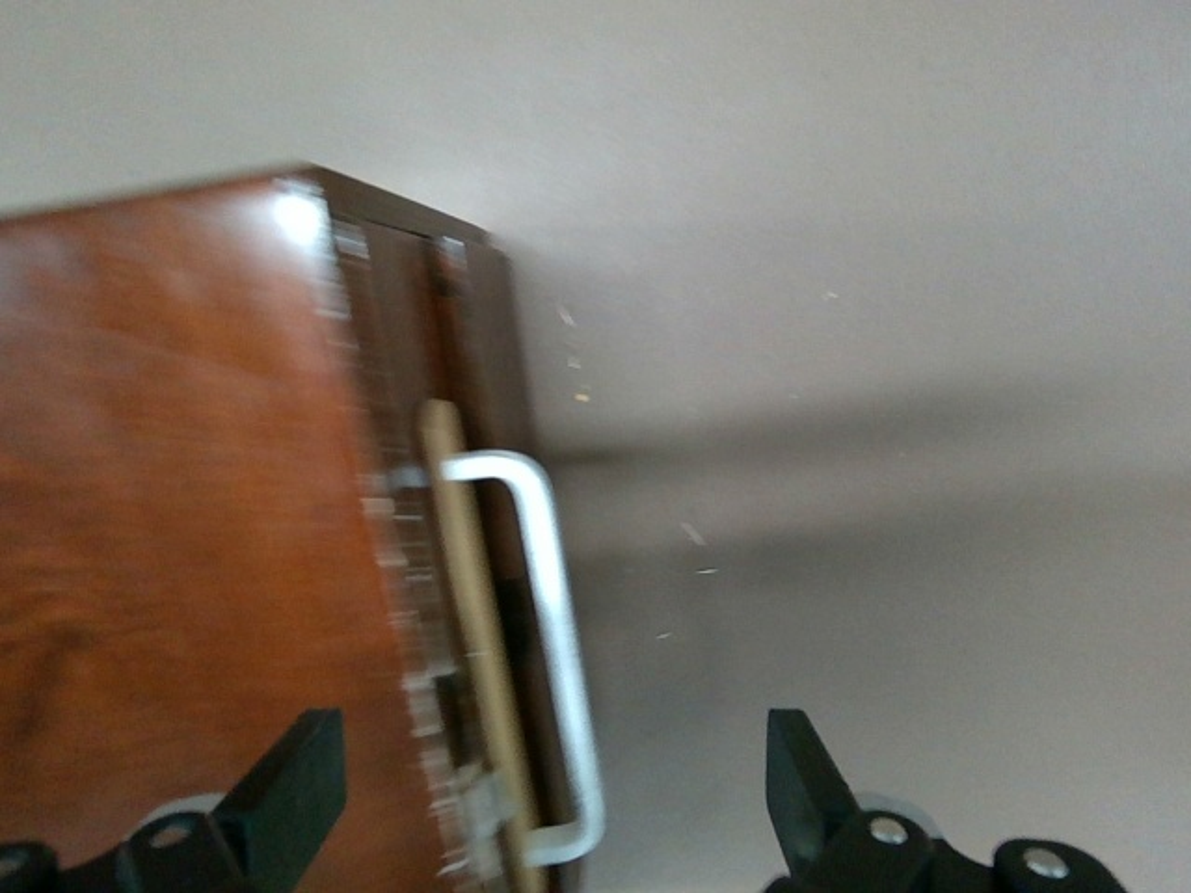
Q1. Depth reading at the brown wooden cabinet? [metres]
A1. 0.201 metres or so.

